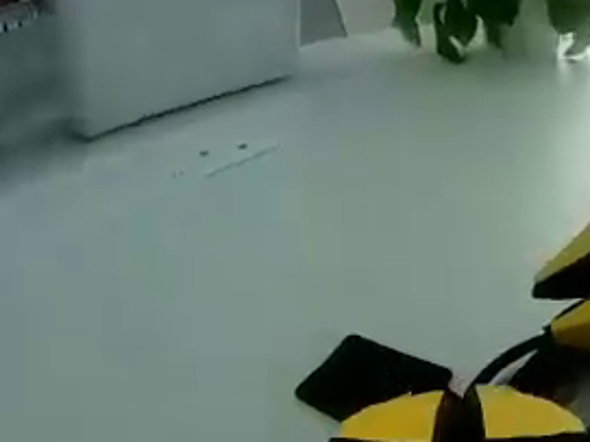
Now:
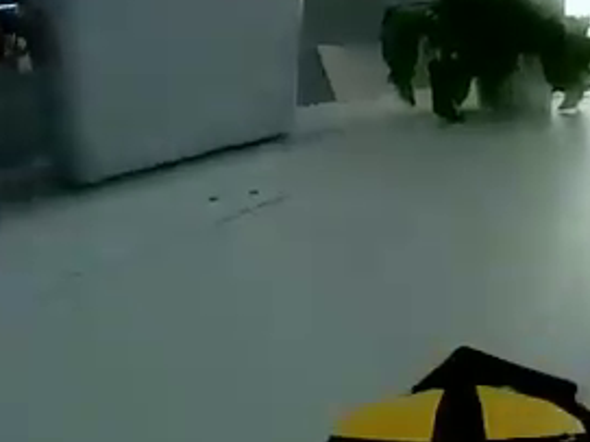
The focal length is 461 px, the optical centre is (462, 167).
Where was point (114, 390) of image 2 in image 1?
[111, 348]
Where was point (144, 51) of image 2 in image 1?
[147, 6]
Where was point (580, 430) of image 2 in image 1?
on the gripper
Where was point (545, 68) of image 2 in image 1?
[551, 14]
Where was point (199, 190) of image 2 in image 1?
[199, 141]
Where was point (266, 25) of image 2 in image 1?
out of view
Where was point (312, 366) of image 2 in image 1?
[273, 328]
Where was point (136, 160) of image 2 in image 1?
[141, 110]
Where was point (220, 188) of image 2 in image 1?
[219, 139]
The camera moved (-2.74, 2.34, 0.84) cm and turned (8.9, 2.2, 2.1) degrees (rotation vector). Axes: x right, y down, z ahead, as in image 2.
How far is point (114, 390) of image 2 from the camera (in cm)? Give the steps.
Match in image 1: (111, 348)
Lens distortion: too large to triangulate
Estimated depth ≈ 11.2 cm
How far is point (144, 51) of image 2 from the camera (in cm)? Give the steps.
Match in image 1: (147, 6)
Lens distortion: too large to triangulate
Estimated depth ≈ 40.4 cm
